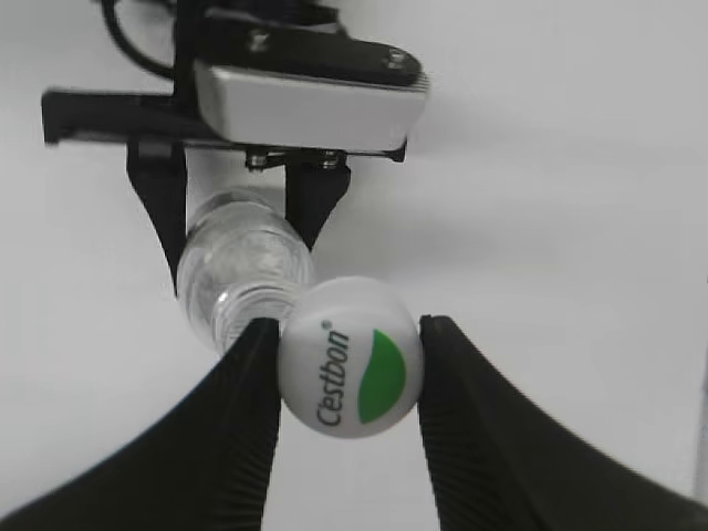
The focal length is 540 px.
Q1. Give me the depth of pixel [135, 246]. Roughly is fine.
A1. about 312mm

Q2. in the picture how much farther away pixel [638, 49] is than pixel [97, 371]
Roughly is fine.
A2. about 51mm

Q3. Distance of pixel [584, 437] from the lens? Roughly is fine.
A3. about 394mm

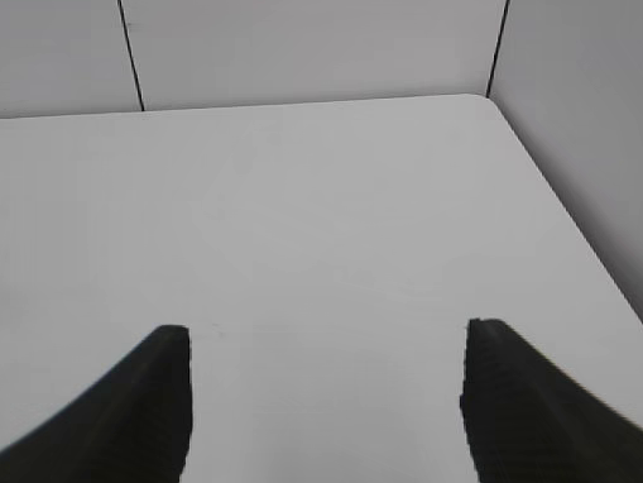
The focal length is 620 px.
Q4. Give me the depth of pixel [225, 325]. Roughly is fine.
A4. about 449mm

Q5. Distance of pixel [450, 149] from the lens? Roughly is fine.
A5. about 619mm

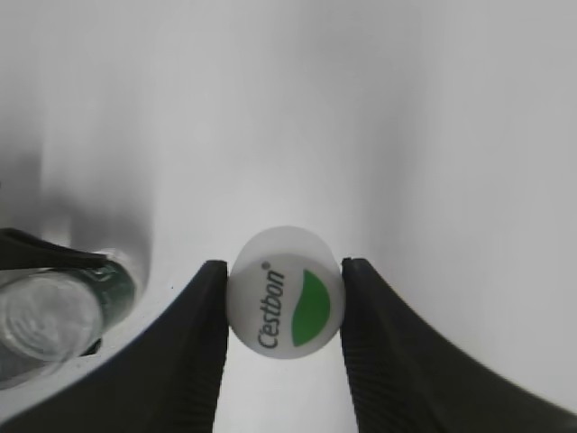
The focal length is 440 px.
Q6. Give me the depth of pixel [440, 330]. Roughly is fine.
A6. about 342mm

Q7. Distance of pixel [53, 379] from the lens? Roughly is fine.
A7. about 351mm

